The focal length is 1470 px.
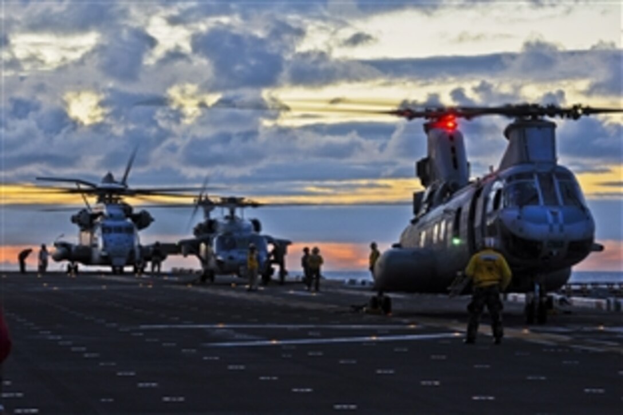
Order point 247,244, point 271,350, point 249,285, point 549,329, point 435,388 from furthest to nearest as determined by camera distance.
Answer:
point 247,244
point 249,285
point 549,329
point 271,350
point 435,388

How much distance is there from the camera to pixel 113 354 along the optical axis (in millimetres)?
21312

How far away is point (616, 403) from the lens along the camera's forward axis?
1466 cm

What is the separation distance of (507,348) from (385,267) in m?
11.6

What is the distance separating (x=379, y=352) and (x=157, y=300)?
2455 centimetres

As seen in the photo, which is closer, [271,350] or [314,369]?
[314,369]

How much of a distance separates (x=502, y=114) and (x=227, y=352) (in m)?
12.4

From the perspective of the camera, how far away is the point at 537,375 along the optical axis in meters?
17.9

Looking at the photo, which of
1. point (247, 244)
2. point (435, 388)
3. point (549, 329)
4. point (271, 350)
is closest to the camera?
point (435, 388)

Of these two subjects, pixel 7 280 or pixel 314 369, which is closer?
pixel 314 369

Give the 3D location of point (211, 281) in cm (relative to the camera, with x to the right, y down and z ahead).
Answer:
(-501, 373, 7375)

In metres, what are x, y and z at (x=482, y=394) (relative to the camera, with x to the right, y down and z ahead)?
(1.81, 1.97, 15.48)

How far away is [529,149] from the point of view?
3175 centimetres

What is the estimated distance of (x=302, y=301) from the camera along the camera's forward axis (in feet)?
152

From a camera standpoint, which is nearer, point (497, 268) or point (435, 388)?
point (435, 388)

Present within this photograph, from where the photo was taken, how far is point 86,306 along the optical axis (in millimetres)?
40344

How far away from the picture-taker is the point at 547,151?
31.8m

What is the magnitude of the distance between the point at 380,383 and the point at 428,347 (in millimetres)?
6637

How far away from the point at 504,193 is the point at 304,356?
426 inches

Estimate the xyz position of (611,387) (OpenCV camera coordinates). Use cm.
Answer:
(333, 200, 1633)

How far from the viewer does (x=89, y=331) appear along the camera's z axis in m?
27.7

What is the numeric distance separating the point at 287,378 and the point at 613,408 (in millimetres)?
4651

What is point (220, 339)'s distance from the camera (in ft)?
82.6
